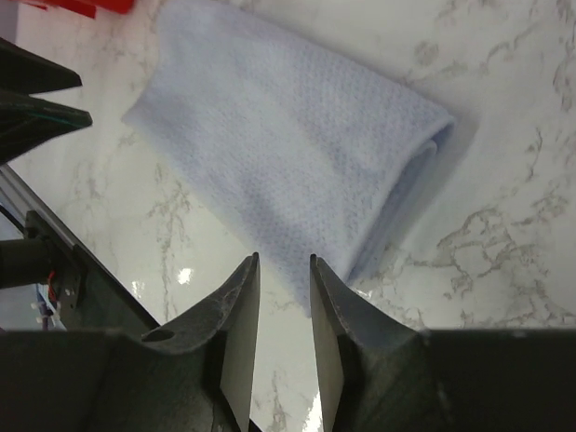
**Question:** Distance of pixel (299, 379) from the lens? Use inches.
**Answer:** 9.9

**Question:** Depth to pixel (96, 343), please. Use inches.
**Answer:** 1.3

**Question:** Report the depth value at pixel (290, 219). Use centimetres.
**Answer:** 23.0

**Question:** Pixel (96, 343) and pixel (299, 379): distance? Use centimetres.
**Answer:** 24.3

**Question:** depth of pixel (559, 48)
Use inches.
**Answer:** 6.1

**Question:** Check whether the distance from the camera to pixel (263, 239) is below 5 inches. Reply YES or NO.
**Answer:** NO

